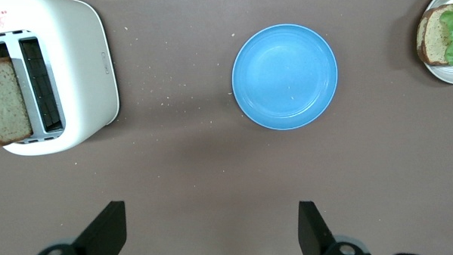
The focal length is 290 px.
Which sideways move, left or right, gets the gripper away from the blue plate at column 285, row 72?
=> left
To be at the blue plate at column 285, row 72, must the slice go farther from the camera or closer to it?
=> farther
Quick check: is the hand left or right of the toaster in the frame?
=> right
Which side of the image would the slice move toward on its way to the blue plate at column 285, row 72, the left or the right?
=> right
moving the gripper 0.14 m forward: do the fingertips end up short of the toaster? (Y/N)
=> Y
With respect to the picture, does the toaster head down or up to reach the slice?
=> down
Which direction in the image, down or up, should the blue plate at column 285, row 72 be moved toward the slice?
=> down
